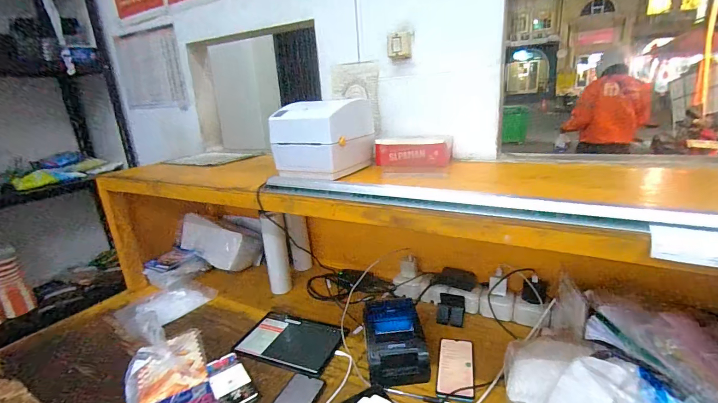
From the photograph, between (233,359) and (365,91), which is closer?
(233,359)

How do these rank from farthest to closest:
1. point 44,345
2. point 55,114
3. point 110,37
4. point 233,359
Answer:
point 55,114 → point 110,37 → point 44,345 → point 233,359

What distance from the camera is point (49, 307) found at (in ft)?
4.561

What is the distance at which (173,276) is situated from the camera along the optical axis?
1.115 m

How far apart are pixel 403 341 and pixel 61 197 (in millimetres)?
1715

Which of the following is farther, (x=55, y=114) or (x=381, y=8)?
(x=55, y=114)

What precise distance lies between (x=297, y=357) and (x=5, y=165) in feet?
4.629

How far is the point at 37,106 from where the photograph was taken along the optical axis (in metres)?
1.443

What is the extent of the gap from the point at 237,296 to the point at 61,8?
4.092 feet

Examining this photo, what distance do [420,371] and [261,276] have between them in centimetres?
66.8

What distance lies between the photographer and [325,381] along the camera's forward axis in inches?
28.70

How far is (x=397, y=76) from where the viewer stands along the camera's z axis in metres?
0.935

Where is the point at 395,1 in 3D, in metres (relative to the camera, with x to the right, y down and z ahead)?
(0.091, -0.498, 0.865)

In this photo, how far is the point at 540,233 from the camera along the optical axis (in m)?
0.479

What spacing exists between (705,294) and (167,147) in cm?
171.0

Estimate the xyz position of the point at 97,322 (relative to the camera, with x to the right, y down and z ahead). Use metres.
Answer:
(-0.743, 0.344, 0.989)

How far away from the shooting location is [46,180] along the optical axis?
1.486 m

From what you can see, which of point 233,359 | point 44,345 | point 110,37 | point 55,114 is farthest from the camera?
point 55,114

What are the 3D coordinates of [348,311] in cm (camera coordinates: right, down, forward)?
(-2.9, 30.1, 94.7)

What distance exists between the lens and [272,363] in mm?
785

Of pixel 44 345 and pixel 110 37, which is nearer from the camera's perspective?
pixel 44 345

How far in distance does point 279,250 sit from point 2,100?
1273 millimetres

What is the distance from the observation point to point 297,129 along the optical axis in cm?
74.9
